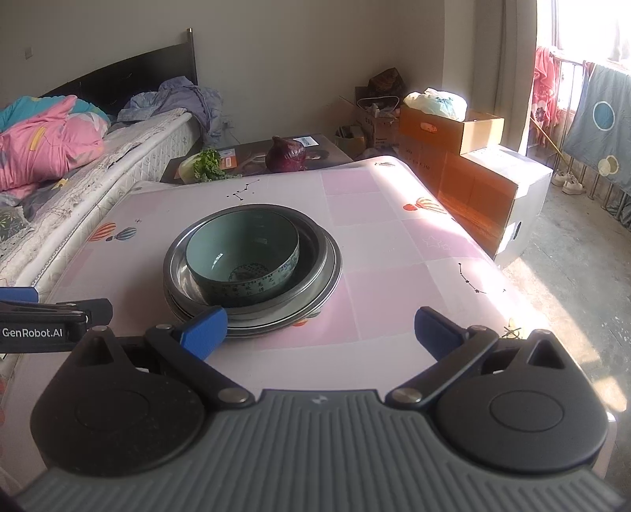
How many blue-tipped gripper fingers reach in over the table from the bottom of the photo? Two
Please identify which of the cabbage @ <286, 155> and pixel <189, 335> is nearest the camera. Pixel <189, 335>
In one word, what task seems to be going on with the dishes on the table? Stacking
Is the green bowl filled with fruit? No, it's empty
Camera-to-pixel <477, 387> range? Roughly is fine. 54 mm
